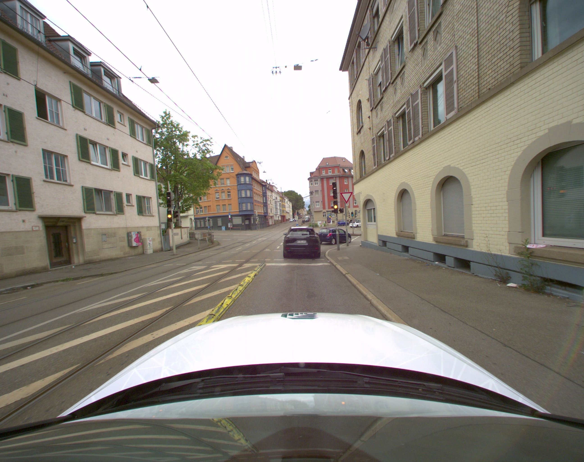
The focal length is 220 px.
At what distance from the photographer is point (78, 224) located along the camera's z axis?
12.2 meters

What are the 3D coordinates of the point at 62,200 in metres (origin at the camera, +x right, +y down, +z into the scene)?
(-12.14, -1.51, 11.38)

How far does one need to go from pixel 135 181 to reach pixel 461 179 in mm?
20001

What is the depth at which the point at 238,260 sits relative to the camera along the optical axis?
427 inches

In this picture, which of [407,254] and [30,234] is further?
[30,234]

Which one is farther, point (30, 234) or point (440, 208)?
point (30, 234)

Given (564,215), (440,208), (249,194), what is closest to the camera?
(564,215)

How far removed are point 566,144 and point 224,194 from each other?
5856cm

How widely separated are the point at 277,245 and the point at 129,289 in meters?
13.2

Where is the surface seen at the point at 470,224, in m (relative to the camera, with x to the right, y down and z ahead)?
(4.39, -0.13, 5.50)

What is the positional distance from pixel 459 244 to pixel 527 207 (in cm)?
178

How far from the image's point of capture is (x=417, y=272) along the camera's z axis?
251 inches

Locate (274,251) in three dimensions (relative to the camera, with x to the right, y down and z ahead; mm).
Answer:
(-1444, 1414, 14581)

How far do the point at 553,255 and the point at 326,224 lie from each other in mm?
64691

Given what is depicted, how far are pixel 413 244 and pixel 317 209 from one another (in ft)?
196

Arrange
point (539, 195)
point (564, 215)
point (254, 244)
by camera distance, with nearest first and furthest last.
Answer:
point (564, 215) < point (539, 195) < point (254, 244)

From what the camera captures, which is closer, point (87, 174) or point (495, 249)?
point (495, 249)

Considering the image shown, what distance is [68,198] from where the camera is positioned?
11.7 m

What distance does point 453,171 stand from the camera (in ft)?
19.5

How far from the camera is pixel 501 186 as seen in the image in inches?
182

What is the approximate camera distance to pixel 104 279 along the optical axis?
8110 millimetres

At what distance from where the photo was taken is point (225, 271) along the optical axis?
8.23 metres

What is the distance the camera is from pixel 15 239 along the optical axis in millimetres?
9382
